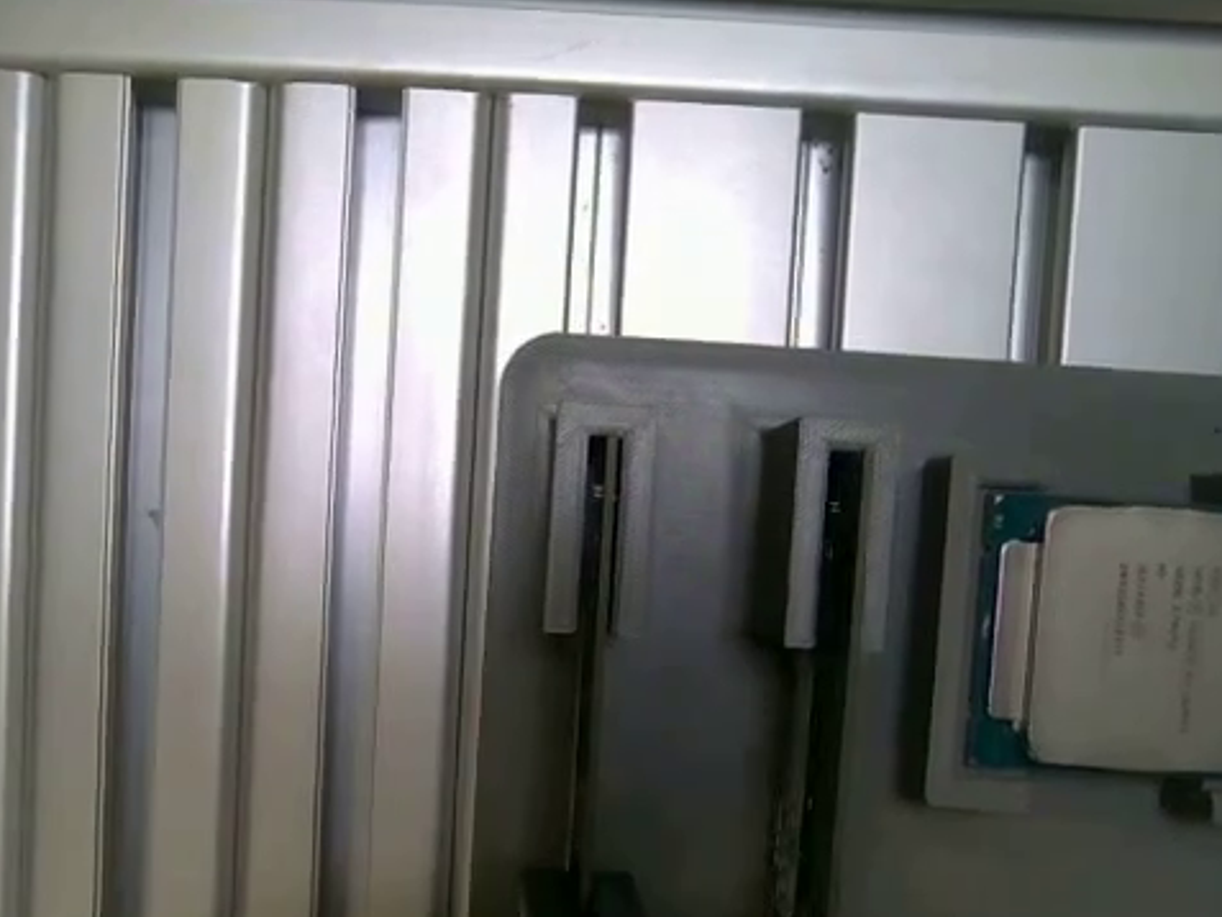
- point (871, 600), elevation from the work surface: 3 cm
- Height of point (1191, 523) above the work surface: 2 cm
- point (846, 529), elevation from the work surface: 3 cm
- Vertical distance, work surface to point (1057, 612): 2 cm
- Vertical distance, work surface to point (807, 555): 3 cm
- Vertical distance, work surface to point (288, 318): 0 cm
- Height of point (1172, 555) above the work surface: 2 cm
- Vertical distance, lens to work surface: 18 cm
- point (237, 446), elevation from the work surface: 0 cm
